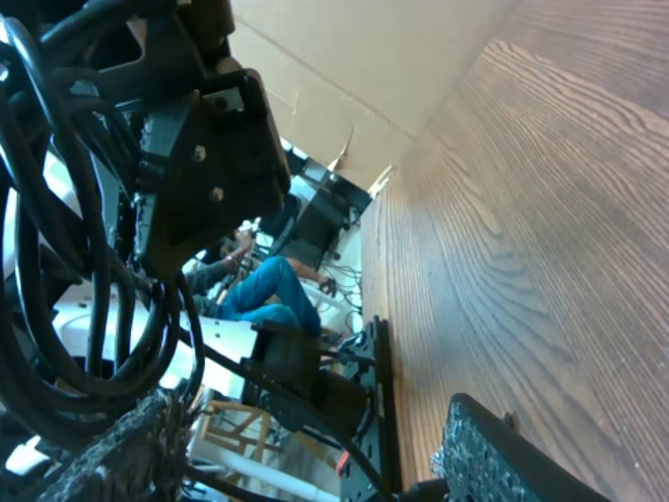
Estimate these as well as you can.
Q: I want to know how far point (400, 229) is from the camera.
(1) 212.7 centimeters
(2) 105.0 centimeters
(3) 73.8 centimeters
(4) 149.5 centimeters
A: 3
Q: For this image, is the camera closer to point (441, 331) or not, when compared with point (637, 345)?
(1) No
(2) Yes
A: 1
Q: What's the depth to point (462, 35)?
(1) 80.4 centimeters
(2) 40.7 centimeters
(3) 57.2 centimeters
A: 1
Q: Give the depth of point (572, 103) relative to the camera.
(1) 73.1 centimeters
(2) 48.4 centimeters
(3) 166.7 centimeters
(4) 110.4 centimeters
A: 2
